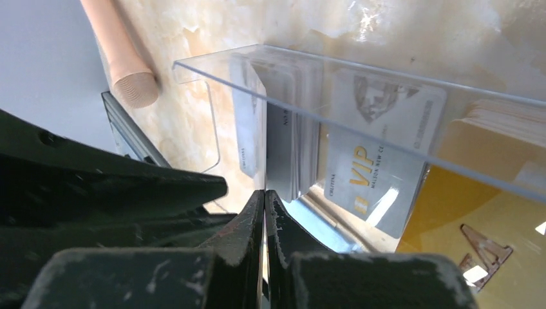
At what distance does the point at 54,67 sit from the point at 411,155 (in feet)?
2.148

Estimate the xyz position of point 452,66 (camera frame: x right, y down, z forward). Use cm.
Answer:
(7.2, -3.6, 11.1)

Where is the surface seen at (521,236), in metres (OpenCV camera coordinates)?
(0.078, 0.025, 0.086)

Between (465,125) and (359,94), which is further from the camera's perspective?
(359,94)

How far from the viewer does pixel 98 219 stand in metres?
0.131

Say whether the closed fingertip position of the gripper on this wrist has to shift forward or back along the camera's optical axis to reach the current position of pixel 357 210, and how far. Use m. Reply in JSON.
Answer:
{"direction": "forward", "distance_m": 0.024}

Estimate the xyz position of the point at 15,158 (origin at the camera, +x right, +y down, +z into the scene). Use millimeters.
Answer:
(-81, 1, 87)

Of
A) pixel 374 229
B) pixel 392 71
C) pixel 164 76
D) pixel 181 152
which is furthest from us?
pixel 181 152

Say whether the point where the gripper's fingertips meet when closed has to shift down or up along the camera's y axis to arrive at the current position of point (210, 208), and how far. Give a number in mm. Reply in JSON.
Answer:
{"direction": "down", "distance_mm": 53}

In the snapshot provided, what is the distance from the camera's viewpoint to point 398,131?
13.1cm

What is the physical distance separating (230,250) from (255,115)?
0.107 metres

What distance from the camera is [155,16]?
0.281 m

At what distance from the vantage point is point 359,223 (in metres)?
0.187

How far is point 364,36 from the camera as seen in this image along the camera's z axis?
0.133 metres

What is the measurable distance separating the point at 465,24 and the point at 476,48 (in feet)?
0.033

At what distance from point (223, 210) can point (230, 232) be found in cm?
28.4

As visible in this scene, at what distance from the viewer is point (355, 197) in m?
0.169

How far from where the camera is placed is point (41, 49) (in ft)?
1.642

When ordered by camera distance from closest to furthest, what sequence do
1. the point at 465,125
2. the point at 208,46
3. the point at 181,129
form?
the point at 465,125
the point at 208,46
the point at 181,129

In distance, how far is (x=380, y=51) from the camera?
5.14 inches

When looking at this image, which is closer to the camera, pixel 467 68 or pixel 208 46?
pixel 467 68

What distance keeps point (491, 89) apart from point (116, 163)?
15.0 centimetres

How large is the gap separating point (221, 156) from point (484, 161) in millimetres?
248

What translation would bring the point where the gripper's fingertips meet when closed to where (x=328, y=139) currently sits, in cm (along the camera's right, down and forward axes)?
(3.8, -3.1, 2.5)

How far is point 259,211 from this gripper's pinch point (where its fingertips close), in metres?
0.039

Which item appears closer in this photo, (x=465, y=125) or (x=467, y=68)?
(x=465, y=125)

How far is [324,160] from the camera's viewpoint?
0.184 meters
